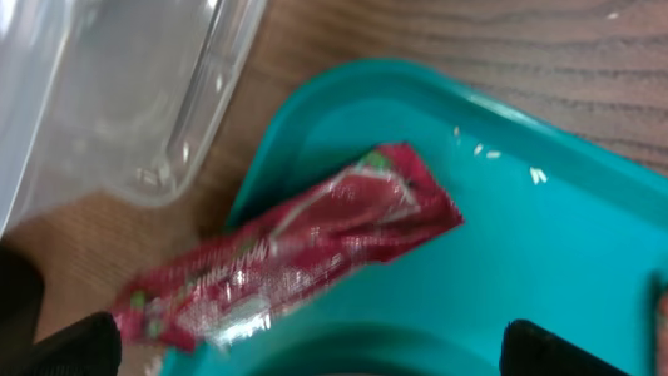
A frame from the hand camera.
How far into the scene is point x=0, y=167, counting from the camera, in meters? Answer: 0.083 m.
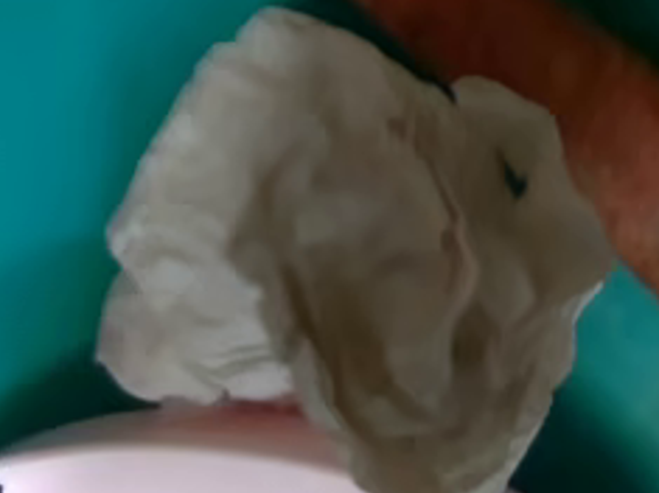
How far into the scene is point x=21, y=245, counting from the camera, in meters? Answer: 0.171 m.
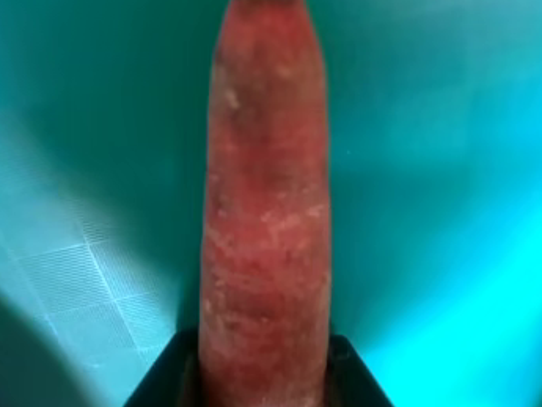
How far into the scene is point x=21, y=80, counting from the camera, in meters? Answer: 0.068 m.
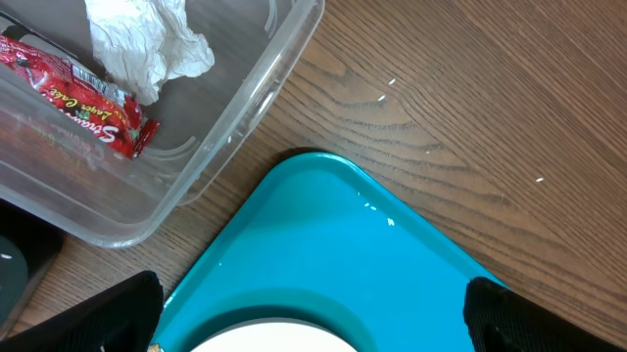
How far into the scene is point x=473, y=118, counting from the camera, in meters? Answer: 0.261 m.
